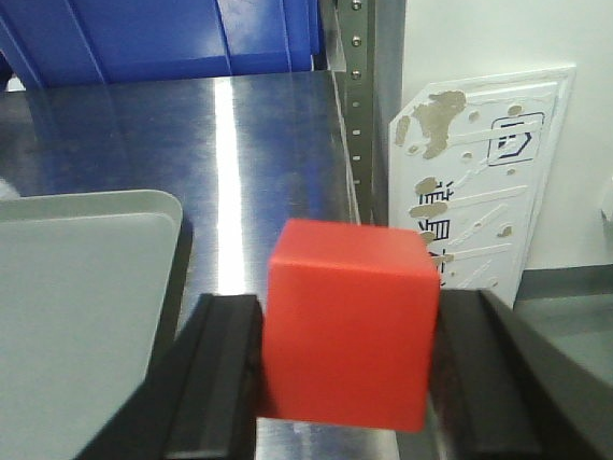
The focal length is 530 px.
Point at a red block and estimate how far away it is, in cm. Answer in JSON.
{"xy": [355, 290], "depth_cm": 9.8}
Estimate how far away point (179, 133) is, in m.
0.492
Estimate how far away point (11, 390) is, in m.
0.298
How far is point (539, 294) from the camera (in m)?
1.267
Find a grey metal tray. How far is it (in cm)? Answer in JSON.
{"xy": [87, 258], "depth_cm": 36.9}
